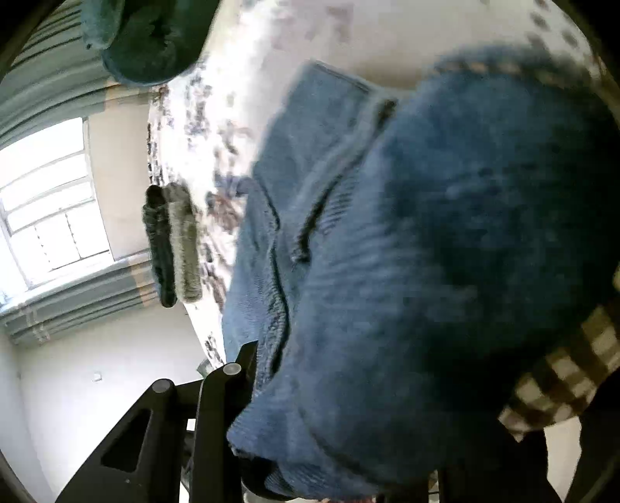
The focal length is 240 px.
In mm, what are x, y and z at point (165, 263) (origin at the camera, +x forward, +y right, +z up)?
(447, -311, -3)

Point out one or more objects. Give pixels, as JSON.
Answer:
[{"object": "jeans", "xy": [426, 252]}]

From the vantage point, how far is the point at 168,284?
18.87 inches

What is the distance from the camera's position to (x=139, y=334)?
1.82 metres

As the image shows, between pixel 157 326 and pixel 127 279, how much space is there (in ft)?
1.85

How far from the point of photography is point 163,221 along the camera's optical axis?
16.17 inches

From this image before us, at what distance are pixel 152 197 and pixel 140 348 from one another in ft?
6.74

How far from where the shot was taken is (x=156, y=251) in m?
0.42

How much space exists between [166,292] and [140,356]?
74.27 inches

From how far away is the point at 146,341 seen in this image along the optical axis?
181.0cm

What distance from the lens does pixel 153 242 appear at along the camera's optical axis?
0.41 metres

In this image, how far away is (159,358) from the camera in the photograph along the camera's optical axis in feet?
5.74

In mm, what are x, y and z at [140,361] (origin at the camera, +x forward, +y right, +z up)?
(1633, -1549, -911)

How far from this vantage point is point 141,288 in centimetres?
197.0
